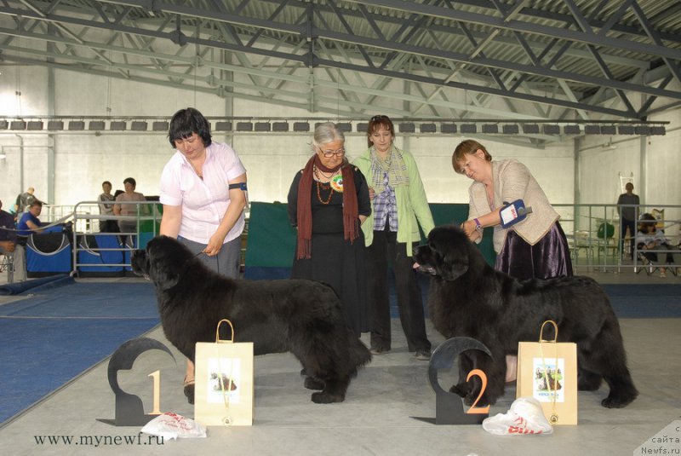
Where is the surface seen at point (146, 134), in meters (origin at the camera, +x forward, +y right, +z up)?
(21.95, -6.89, 3.33)

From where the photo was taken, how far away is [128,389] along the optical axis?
12.3 ft

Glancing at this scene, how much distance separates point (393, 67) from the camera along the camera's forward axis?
1692cm

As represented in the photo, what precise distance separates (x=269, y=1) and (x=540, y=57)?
619cm

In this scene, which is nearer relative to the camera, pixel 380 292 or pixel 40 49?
pixel 380 292

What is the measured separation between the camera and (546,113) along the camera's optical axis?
836 inches

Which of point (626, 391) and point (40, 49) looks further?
point (40, 49)

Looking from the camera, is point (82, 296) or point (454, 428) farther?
point (82, 296)

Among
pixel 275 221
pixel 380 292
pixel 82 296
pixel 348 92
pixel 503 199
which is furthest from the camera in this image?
pixel 348 92

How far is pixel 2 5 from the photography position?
1636 cm

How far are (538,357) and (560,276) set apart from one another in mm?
573

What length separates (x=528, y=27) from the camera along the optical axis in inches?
419

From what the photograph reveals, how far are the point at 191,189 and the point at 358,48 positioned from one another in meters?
13.7

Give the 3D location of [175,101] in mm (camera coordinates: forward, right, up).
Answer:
(21625, -5772, 4444)

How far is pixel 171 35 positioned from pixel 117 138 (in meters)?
8.04

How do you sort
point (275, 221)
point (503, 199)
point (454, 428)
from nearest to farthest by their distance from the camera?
point (454, 428)
point (503, 199)
point (275, 221)

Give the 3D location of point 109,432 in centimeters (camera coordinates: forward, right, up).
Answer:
(293, -110, -97)

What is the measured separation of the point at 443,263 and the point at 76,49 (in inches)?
843

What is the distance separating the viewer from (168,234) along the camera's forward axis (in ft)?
12.0

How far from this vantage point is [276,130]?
18734 millimetres

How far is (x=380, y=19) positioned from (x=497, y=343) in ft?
40.3

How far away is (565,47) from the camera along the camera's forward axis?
13.5 metres

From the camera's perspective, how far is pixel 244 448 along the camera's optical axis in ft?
8.96
